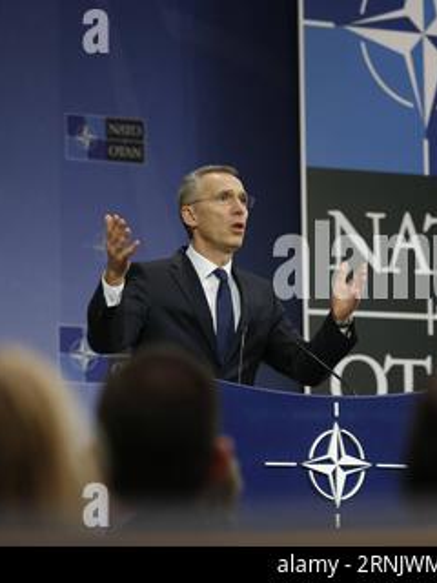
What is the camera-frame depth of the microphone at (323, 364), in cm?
1051.6
